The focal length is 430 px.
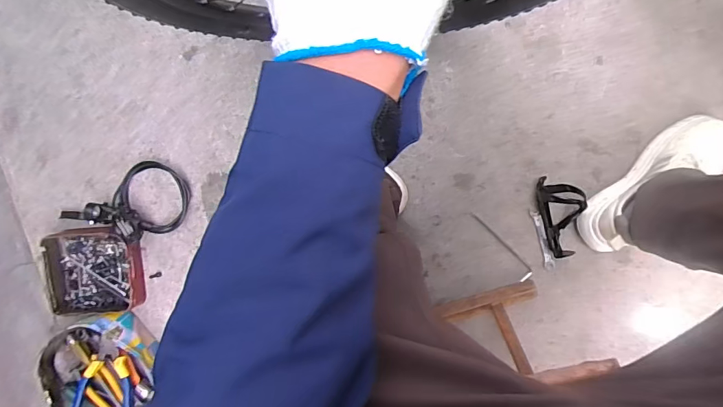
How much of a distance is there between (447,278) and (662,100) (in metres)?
0.487

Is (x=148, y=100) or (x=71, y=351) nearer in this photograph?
(x=148, y=100)

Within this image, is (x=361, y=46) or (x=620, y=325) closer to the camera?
(x=361, y=46)

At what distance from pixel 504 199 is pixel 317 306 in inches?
25.64

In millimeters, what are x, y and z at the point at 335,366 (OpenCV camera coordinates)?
(-13, 81, 210)

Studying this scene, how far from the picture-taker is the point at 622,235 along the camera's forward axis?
2.192 ft

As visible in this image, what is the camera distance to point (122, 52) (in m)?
0.780

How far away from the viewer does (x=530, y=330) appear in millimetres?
795

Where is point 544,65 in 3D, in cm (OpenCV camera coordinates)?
(31.6, -23.8, 73.4)

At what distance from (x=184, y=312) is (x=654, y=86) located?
838 millimetres

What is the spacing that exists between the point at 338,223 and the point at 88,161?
2.739 feet

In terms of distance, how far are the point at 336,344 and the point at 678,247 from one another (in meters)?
0.558

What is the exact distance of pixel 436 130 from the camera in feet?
2.427

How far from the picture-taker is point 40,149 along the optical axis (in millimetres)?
779

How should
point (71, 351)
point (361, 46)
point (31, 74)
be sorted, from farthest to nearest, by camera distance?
point (71, 351), point (31, 74), point (361, 46)

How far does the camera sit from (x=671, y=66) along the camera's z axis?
0.727 meters

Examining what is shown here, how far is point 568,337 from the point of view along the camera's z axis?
801 millimetres

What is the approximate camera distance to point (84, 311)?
0.903 metres

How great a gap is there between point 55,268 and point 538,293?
3.114 ft

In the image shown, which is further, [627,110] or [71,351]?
[71,351]

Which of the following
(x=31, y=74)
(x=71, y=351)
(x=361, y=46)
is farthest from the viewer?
(x=71, y=351)

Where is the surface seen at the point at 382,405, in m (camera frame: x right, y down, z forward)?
(0.014, 0.135, 0.284)

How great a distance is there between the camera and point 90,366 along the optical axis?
0.886 metres
